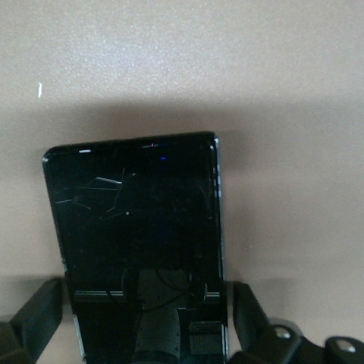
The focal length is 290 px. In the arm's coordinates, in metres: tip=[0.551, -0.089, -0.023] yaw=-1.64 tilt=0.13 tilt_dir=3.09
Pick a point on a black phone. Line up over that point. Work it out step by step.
Black phone: at (136, 220)
Where the gripper would land: (150, 289)
Gap right in the image ≈ -0.002 m
Gap up in the image ≈ 0.054 m
Image right, in the arm's axes = (cos(yaw), sin(yaw)) = (cos(-1.64), sin(-1.64)) = (-0.069, -0.998)
Image up, in the arm's axes = (-sin(yaw), cos(yaw)) = (0.998, -0.069)
Move = gap right · image right + gap up · image up = -0.002 · (-0.069, -0.998) + 0.054 · (0.998, -0.069) = (0.054, -0.002) m
Goal = tip + move = (0.551, -0.089) + (0.054, -0.002) = (0.605, -0.091) m
Distance to move = √(0.054² + (-0.002)²) = 0.054 m
Lined up before moving (within 0.02 m)? 0.054 ≥ 0.02, so no
